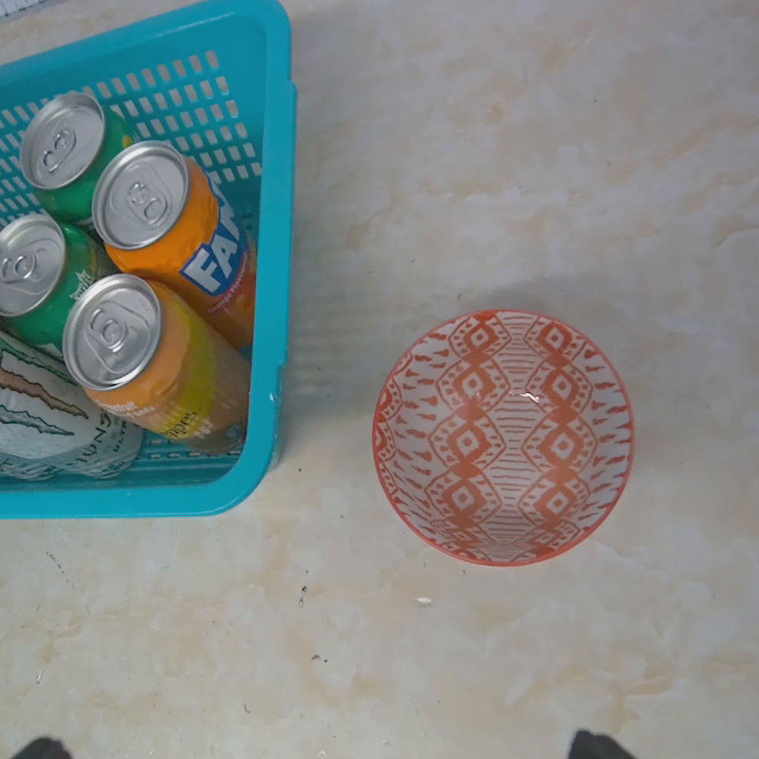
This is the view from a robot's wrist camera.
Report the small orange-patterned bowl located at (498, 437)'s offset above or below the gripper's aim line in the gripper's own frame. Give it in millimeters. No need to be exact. Down by 35mm
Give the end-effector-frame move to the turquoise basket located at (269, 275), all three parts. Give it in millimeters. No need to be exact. Left by 26mm / up by 47mm / forward by 179mm
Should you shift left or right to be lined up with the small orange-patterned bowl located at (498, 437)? Right
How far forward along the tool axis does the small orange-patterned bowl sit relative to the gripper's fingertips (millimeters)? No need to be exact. 194mm
